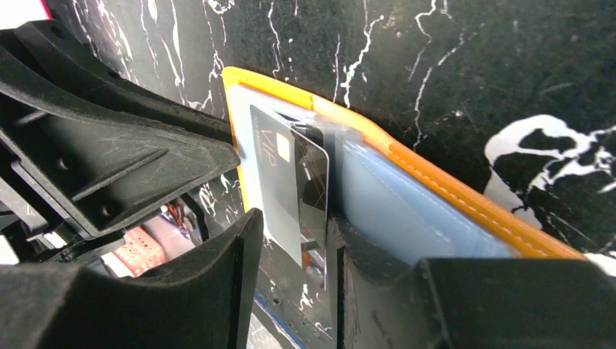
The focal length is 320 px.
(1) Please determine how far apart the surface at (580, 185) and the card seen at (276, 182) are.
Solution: The segment joining the surface at (580, 185) and the card seen at (276, 182) has a length of 111 mm.
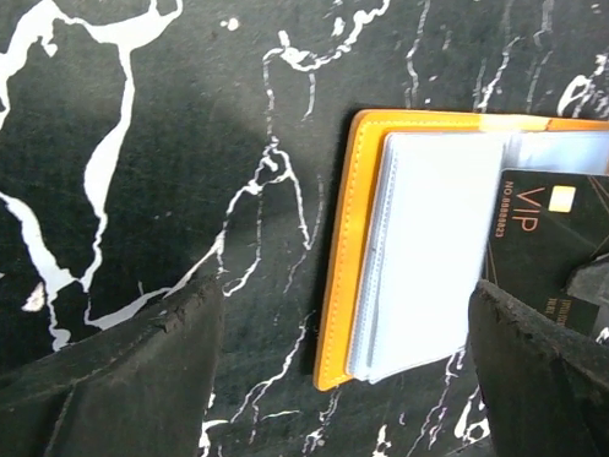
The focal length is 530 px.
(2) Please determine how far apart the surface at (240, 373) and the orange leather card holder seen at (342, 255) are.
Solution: The segment joining the surface at (240, 373) and the orange leather card holder seen at (342, 255) has a length of 53 mm.
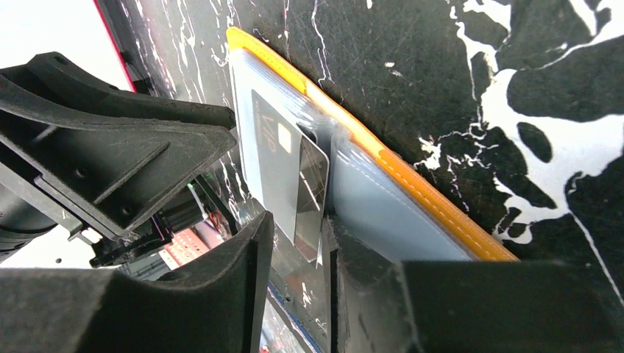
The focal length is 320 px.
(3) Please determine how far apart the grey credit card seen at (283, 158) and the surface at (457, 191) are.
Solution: The segment joining the grey credit card seen at (283, 158) and the surface at (457, 191) has a length of 82 mm.
